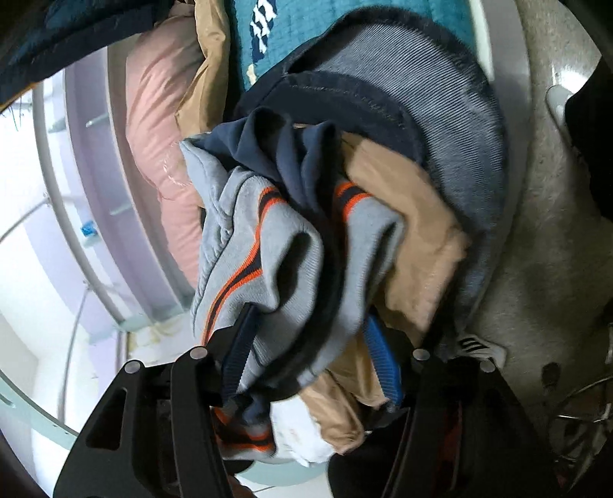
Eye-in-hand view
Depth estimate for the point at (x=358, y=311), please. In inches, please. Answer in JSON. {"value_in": 4}
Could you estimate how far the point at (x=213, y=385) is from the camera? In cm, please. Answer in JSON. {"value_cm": 6}
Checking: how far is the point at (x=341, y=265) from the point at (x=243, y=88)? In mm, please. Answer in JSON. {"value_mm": 271}
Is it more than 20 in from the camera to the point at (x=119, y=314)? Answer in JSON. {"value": true}
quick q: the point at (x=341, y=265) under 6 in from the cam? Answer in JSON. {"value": true}
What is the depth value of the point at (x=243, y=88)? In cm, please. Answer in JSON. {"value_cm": 24}
